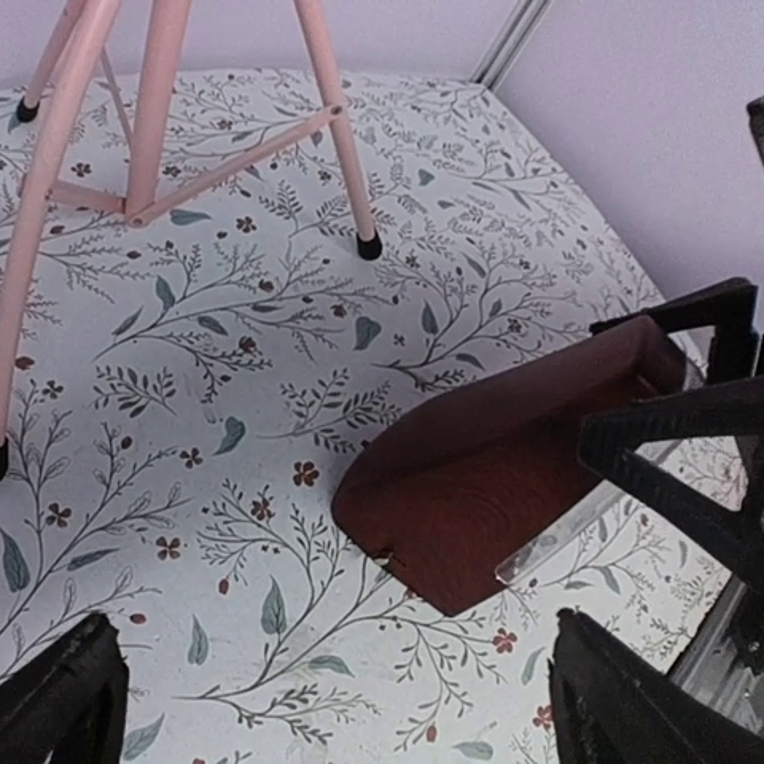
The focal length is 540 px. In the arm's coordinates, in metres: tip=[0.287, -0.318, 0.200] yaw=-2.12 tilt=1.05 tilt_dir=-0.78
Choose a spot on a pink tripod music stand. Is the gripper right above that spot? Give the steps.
Pink tripod music stand: pixel (77, 40)
Going straight down, the gripper lands at: (199, 662)
Error right in the image ≈ -0.104 m
Error up in the image ≈ 0.186 m
Image right, in the arm's axes = (cos(yaw), sin(yaw)) = (cos(-2.12), sin(-2.12)) = (-0.522, -0.853)
Image up, in the arm's axes = (-sin(yaw), cos(yaw)) = (0.853, -0.522)
Move = error right × image right + error up × image up = -0.104 × (-0.522, -0.853) + 0.186 × (0.853, -0.522) = (0.213, -0.008) m
New position = tip + move = (0.287, -0.318) + (0.213, -0.008) = (0.500, -0.326) m
Length of the move = √(0.213² + (-0.008)²) = 0.213 m
Lined up (within 0.02 m)? 0.213 ≥ 0.02, so no
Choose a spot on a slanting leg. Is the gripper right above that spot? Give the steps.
Slanting leg: pixel (346, 142)
Going straight down, the gripper lands at: (199, 662)
Error right in the image ≈ 0.037 m
Error up in the image ≈ 0.285 m
Image right, in the arm's axes = (cos(yaw), sin(yaw)) = (cos(-2.12), sin(-2.12)) = (-0.522, -0.853)
Image up, in the arm's axes = (-sin(yaw), cos(yaw)) = (0.853, -0.522)
Move = error right × image right + error up × image up = 0.037 × (-0.522, -0.853) + 0.285 × (0.853, -0.522) = (0.224, -0.180) m
New position = tip + move = (0.287, -0.318) + (0.224, -0.180) = (0.511, -0.498) m
Length of the move = √(0.224² + (-0.180)²) = 0.287 m
Lined up (within 0.02 m)? 0.287 ≥ 0.02, so no
